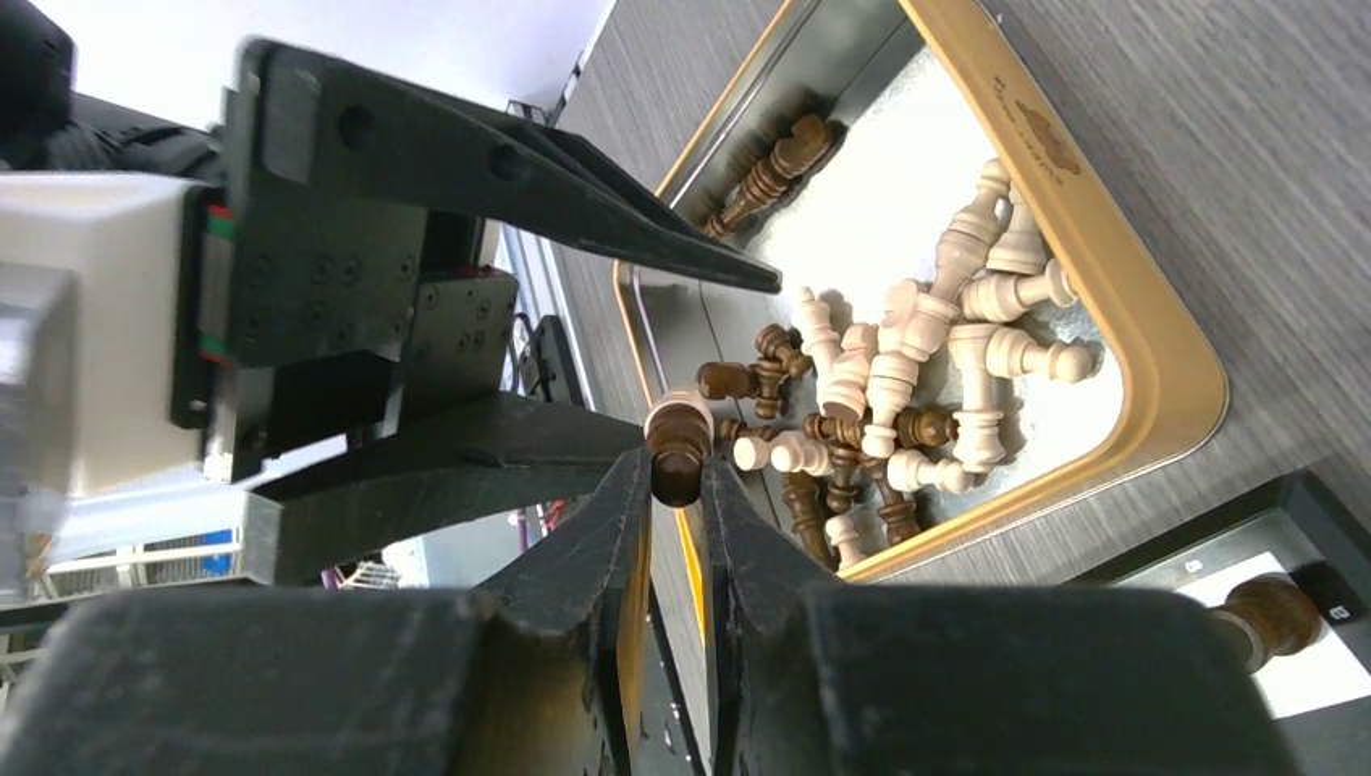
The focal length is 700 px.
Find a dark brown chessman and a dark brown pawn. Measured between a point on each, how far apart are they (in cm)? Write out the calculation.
Dark brown chessman: pixel (898, 513), depth ≈ 25.2 cm
Dark brown pawn: pixel (768, 371), depth ≈ 30.7 cm
Difference across the image ≈ 6.7 cm
Depth difference = 30.7 - 25.2 = 5.5 cm
Distance = √(difference across the image² + depth difference²) = √(6.7² + 5.5²) = 8.7 cm
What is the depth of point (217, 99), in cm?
51.9
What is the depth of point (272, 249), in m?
0.132
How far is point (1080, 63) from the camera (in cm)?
21.5
